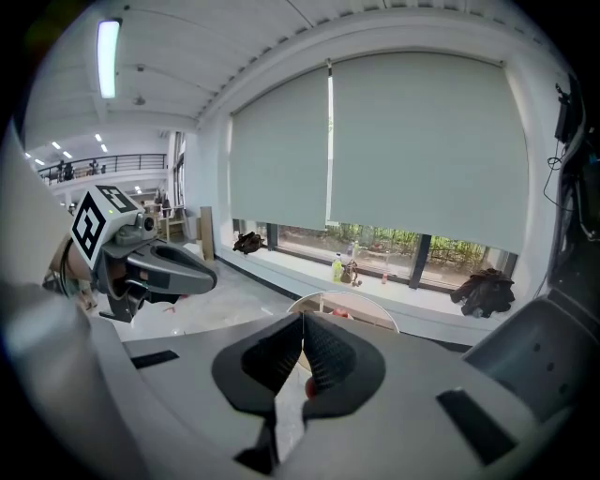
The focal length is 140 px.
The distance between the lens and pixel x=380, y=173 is 107.6 cm.
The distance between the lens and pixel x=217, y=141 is 198.1 cm.
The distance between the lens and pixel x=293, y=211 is 164.5 cm.
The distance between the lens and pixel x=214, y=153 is 207.9 cm.
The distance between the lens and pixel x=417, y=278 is 108.0 cm.
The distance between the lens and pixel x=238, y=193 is 219.4 cm.
